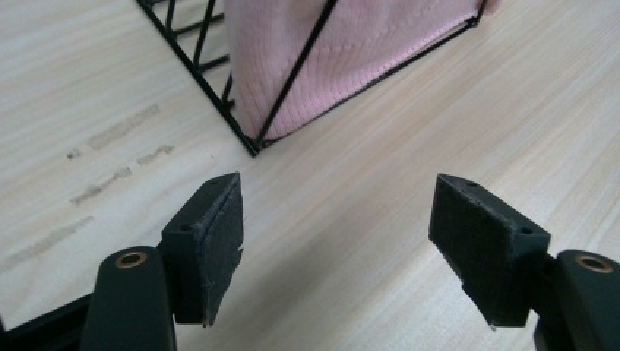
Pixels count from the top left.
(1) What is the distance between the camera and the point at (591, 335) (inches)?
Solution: Roughly 1.9 in
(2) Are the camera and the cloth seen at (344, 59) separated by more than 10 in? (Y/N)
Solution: N
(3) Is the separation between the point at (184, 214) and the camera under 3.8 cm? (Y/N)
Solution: N
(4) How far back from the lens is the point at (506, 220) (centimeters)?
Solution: Roughly 7.2 cm
